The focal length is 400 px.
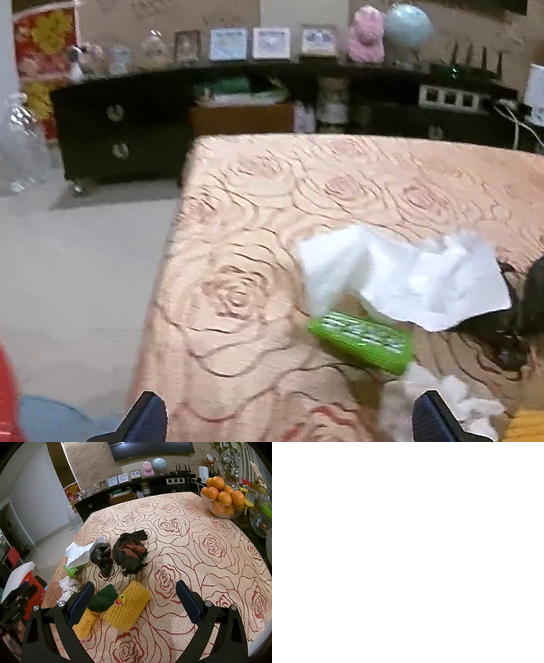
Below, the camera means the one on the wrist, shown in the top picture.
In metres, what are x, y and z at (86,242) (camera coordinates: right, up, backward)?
(-0.574, -0.047, -1.160)

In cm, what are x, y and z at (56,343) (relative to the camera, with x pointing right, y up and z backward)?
(-48.9, -25.3, -78.5)

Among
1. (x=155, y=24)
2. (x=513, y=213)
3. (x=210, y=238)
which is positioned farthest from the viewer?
(x=155, y=24)

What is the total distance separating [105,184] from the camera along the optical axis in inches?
60.08

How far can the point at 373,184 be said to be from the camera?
0.48 meters

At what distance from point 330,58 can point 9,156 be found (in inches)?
55.05

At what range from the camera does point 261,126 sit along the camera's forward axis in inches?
56.13

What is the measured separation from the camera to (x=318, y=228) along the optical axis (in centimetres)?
37.8

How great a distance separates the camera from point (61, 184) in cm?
159.2

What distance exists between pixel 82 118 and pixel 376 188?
3.916 feet

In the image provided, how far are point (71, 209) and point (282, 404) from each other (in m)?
1.38

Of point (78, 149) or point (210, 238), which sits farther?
point (78, 149)

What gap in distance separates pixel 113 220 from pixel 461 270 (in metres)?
1.22

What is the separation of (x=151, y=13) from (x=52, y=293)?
1253 millimetres

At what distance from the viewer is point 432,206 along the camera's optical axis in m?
0.43

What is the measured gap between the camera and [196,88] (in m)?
1.36

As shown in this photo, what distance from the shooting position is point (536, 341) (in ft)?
0.79

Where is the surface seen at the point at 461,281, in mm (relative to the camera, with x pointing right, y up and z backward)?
(112, -32, -218)

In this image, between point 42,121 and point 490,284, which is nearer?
point 490,284

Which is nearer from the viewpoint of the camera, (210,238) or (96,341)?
(210,238)

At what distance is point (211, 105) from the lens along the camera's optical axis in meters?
1.37

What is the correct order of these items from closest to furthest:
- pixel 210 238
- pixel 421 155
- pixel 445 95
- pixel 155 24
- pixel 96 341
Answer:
pixel 210 238 < pixel 421 155 < pixel 96 341 < pixel 445 95 < pixel 155 24

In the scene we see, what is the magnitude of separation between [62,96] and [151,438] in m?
1.45
